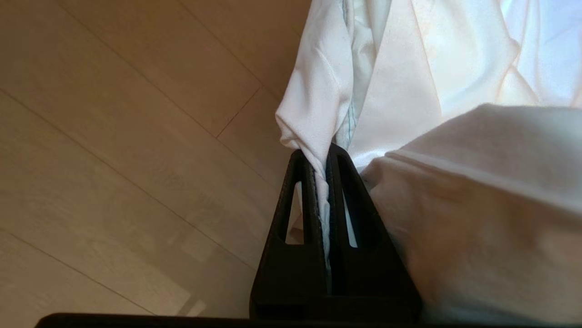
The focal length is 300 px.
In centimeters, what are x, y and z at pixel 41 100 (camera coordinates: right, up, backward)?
(-49.0, 13.1, -57.5)

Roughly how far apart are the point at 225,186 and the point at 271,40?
0.408 meters

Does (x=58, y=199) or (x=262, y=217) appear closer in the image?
(x=58, y=199)

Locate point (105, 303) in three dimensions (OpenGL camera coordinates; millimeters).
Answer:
(-390, -284, -614)

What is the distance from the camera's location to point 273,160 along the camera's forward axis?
788 mm

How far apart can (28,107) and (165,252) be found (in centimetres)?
39.1

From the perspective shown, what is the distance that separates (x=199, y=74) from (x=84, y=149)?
297 millimetres

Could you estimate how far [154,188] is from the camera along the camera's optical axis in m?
0.658

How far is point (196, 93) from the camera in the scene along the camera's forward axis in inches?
27.78

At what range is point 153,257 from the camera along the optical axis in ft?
2.136

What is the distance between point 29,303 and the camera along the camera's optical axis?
568 mm

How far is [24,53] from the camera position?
0.565m

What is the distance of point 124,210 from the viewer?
0.630 m

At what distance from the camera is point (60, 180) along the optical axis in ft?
1.917

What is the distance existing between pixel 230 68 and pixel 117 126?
11.61 inches

